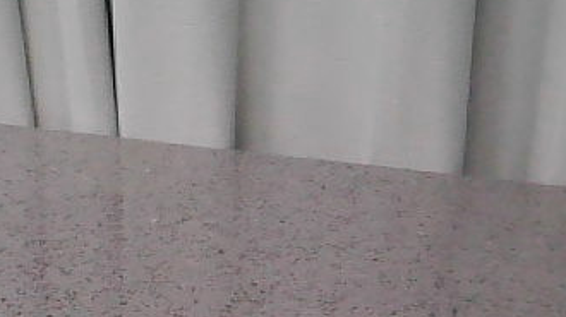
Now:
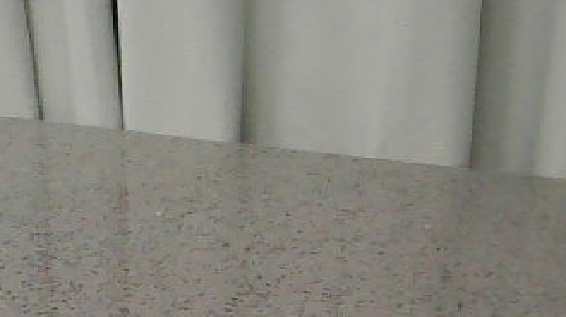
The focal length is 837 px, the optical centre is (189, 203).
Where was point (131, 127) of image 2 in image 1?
[126, 134]
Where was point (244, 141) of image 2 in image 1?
[239, 148]
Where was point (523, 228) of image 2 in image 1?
[517, 234]
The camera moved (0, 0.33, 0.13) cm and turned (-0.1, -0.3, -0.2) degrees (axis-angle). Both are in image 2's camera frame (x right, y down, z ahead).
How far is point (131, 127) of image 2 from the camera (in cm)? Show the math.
Match in image 1: (126, 134)
Lens distortion: small
Without the rotation = (126, 134) rotated by (0.1, 0.3, 0.2) degrees = (131, 132)
Disparity in y = 132 - 127 = 5 px, too small to triangulate
Depth by eye ≈ 66.3 cm
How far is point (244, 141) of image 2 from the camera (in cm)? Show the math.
Match in image 1: (239, 148)
Lens distortion: small
Without the rotation = (239, 148) rotated by (0.1, 0.3, 0.2) degrees = (244, 147)
Disparity in y = 147 - 141 = 6 px, too small to triangulate
Depth by eye ≈ 65.9 cm
